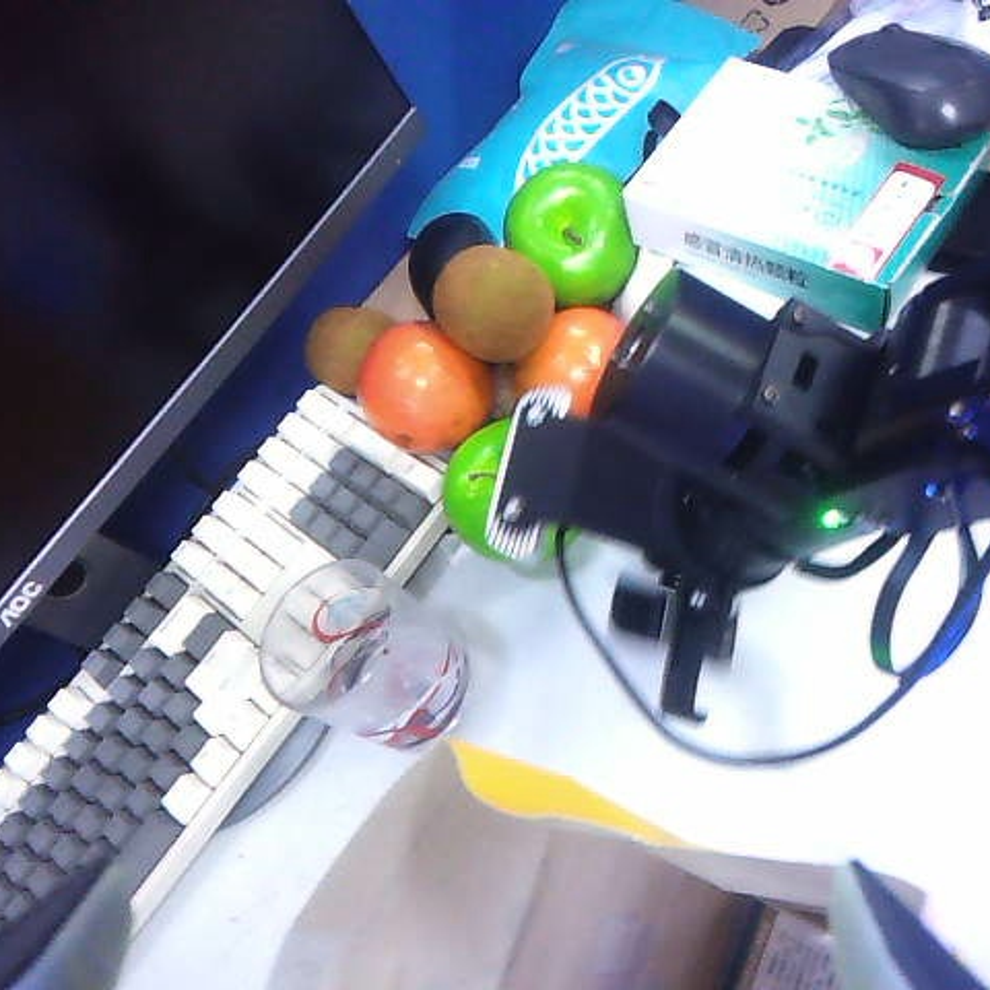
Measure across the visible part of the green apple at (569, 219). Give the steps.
Physical size ≈ 8.0 cm
Endpoints: (532, 175), (623, 284)
Size in pixels = √((623 - 532)² + (284 - 175)²) = 142 px
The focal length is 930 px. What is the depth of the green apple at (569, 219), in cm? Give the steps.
Depth = focal length × physical size / size in pixels = 930 × 8.0 / 142 = 52.4 cm
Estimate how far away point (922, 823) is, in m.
0.404
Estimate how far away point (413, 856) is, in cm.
20.3
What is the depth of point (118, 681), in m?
0.552
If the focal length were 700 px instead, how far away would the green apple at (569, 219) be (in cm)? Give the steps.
Depth = focal length × physical size / size in pixels = 700 × 8.0 / 142 = 39.4 cm
